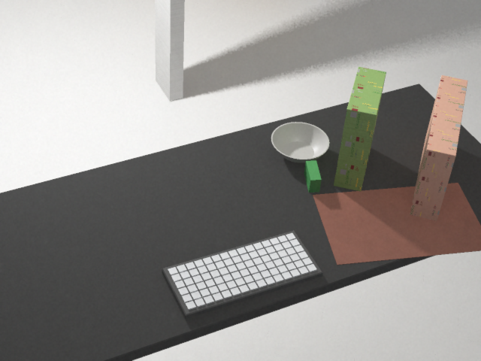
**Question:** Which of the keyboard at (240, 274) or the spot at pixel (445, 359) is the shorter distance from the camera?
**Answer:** The nearer one is the keyboard at (240, 274).

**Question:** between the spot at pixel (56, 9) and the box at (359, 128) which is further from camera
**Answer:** I think the spot at pixel (56, 9).

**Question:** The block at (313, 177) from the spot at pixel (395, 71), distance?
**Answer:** The distance is about 1.7 meters.

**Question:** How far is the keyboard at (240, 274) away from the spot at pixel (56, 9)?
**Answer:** 2.3 meters

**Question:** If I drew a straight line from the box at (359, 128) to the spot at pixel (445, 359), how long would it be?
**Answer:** approx 0.9 meters

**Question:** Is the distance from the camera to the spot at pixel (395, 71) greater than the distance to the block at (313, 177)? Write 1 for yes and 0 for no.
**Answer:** 1

